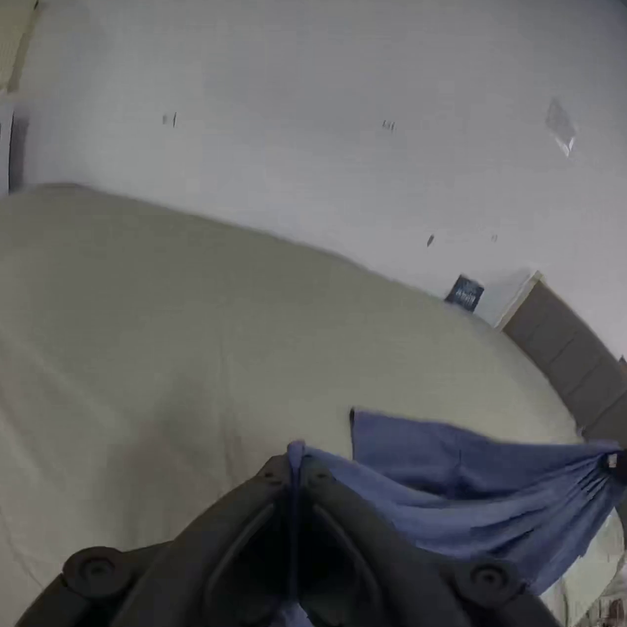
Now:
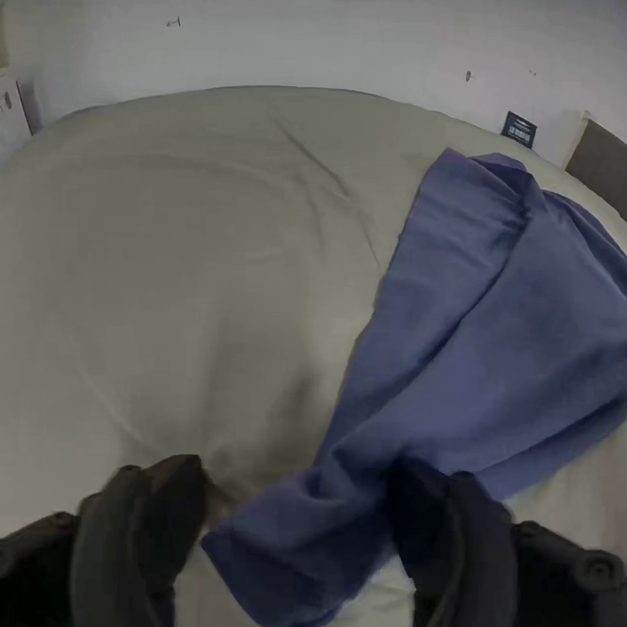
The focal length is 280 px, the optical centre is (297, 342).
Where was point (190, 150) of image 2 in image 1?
[128, 396]
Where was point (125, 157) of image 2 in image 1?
[68, 371]
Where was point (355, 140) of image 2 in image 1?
[285, 392]
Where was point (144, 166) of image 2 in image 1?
[84, 408]
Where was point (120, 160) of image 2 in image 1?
[63, 373]
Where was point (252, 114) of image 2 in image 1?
[199, 316]
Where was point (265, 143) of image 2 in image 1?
[198, 401]
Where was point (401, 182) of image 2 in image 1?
hidden
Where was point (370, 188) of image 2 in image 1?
hidden
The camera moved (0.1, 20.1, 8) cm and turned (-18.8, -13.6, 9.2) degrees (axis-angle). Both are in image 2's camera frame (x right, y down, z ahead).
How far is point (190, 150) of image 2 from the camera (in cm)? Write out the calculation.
Match in image 1: (128, 396)
Lens distortion: too large to triangulate
Depth by eye ≈ 25.2 cm
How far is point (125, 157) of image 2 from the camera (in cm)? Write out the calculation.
Match in image 1: (68, 371)
Lens distortion: too large to triangulate
Depth by eye ≈ 25.1 cm
